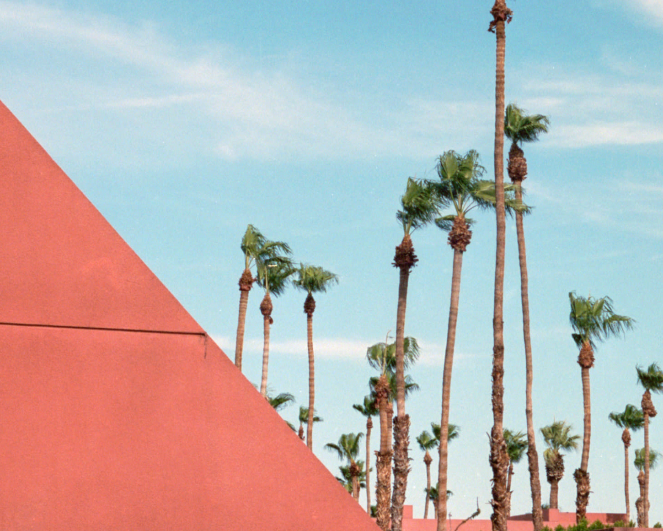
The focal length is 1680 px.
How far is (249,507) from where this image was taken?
1627 cm

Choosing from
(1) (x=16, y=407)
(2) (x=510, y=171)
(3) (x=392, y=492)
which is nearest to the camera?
(1) (x=16, y=407)

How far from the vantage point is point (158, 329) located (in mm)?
16315

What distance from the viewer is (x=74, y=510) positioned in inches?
625

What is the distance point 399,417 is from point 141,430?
4108cm

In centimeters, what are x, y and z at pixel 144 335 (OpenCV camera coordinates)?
(-178, 67, 1626)

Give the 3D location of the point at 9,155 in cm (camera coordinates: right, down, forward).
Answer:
(-302, -103, 1616)

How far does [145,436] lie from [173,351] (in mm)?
847

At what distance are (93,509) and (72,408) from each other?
96 cm

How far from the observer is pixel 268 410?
16395mm

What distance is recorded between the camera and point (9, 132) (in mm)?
16203

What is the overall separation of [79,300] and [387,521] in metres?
50.4

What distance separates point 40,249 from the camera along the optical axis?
16.1m

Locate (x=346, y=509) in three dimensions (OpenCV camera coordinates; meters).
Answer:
(0.15, 2.39, 16.56)

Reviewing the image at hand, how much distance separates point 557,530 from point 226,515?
49160 mm

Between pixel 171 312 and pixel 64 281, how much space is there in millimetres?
1053

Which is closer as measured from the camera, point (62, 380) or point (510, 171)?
point (62, 380)

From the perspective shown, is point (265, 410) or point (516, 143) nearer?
point (265, 410)

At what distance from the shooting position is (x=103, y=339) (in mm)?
16134

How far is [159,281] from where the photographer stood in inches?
645

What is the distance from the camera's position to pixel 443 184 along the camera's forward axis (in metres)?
53.8

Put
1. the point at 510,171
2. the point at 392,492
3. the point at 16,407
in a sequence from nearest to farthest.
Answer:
1. the point at 16,407
2. the point at 510,171
3. the point at 392,492
